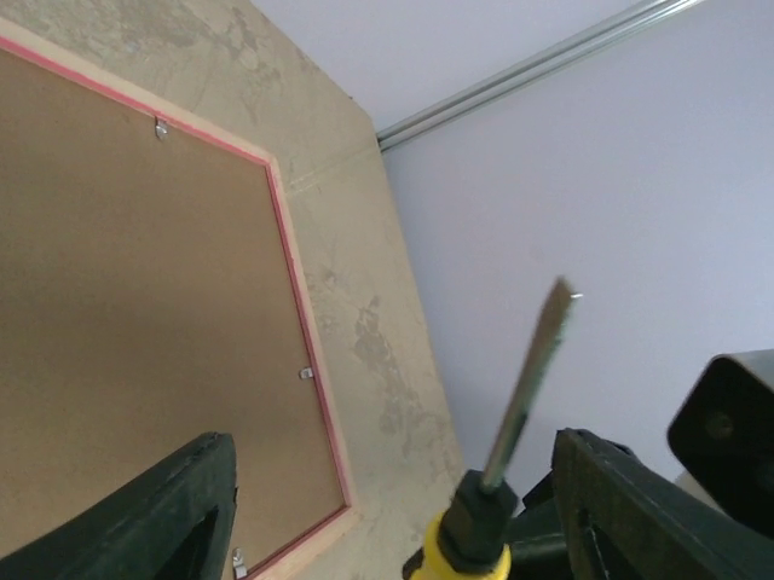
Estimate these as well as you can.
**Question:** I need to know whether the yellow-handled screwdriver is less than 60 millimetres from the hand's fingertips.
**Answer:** yes

